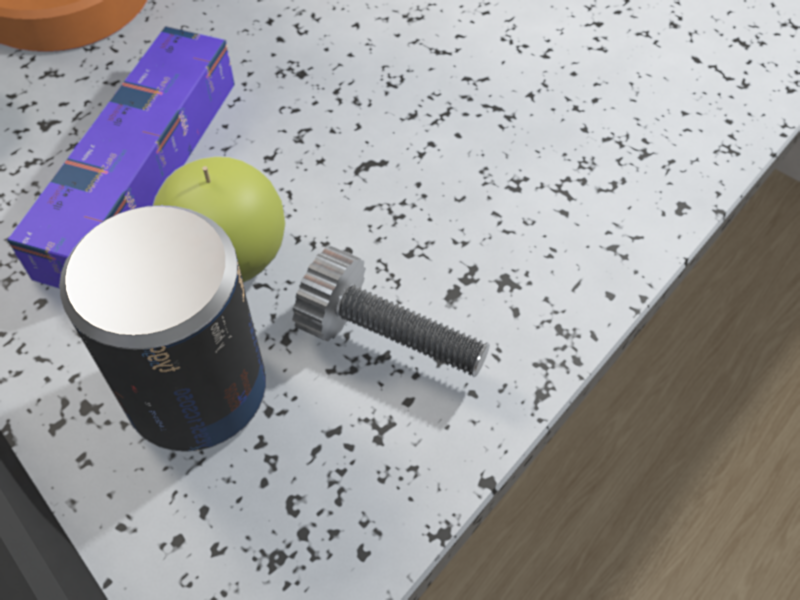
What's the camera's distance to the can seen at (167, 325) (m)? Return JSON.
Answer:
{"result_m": 0.344}
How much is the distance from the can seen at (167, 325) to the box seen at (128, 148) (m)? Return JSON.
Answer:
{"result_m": 0.190}
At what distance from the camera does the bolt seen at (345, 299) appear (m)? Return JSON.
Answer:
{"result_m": 0.445}
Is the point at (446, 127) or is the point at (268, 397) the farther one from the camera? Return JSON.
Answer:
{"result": "point at (446, 127)"}
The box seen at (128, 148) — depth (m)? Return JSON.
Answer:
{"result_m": 0.494}
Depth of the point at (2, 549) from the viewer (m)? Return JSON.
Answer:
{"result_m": 0.401}
